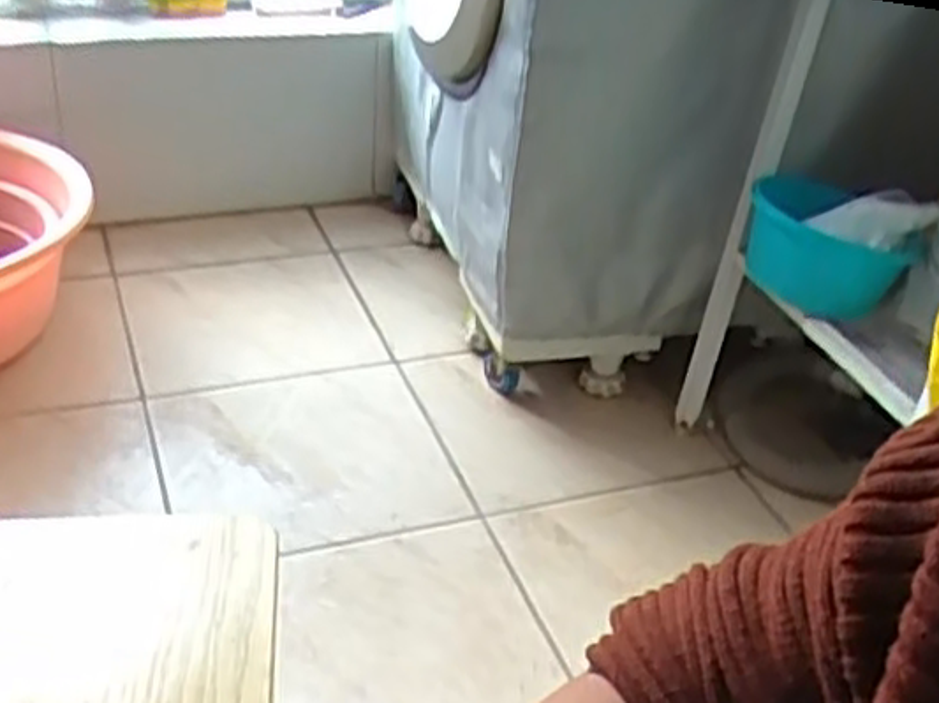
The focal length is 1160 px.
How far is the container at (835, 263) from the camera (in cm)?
118.8
